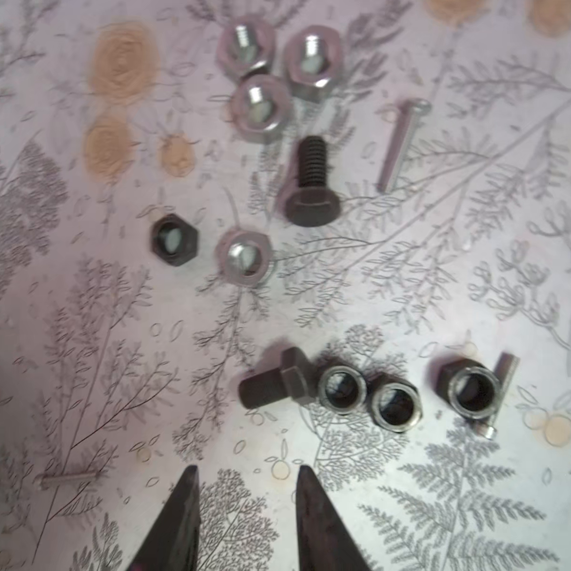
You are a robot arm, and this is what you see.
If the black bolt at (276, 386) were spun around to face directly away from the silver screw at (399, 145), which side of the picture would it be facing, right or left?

left

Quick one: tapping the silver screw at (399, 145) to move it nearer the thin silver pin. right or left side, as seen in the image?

right

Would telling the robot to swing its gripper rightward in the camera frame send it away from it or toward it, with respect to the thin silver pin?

away from it

